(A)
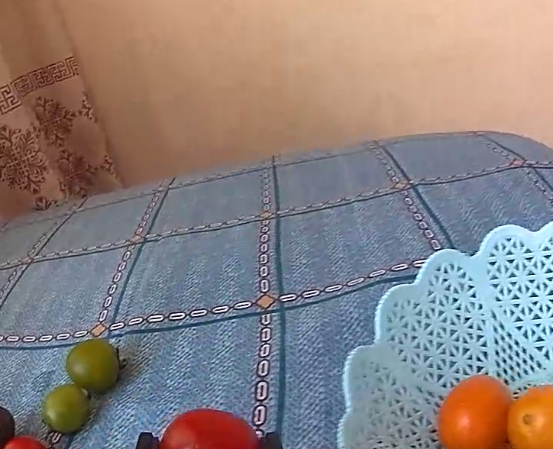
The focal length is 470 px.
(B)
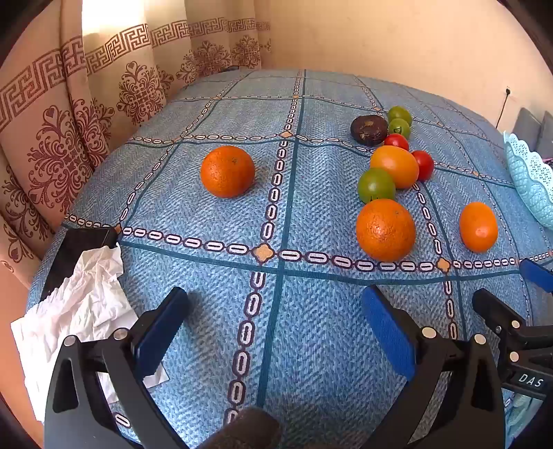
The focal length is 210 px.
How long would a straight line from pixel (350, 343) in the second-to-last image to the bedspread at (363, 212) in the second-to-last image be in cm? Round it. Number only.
16
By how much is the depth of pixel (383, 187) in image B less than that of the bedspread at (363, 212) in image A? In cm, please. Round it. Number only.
27
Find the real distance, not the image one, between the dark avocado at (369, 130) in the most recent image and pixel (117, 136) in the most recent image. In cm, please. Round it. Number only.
43
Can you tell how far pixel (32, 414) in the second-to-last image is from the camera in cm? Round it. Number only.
26
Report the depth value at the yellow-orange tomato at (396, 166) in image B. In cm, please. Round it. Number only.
14
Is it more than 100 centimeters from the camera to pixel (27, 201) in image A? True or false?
false
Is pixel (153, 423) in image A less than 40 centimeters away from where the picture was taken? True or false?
true
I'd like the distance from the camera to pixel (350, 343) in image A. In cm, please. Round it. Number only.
27
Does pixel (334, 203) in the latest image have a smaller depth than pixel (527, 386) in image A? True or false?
true
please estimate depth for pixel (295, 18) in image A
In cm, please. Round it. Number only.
104
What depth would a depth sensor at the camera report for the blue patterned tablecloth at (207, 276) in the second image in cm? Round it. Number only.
12
